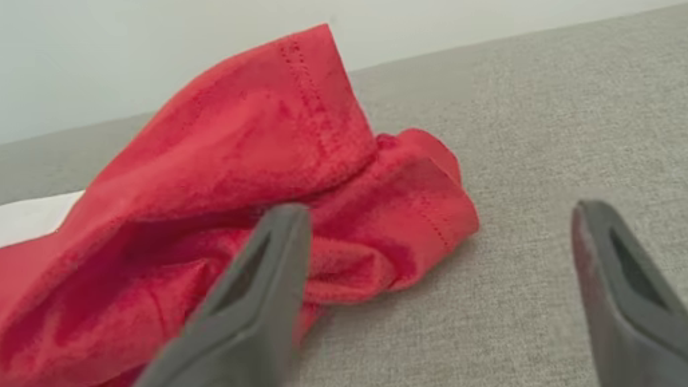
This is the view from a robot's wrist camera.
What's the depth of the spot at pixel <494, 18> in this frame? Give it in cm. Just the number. 63.2
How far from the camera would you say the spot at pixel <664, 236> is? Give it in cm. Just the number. 23.7
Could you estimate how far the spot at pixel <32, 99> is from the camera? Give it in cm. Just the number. 76.3
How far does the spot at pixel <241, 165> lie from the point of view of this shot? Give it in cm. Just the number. 22.4
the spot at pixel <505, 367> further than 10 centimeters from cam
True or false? true
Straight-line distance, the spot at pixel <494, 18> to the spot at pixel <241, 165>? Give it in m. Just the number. 0.474
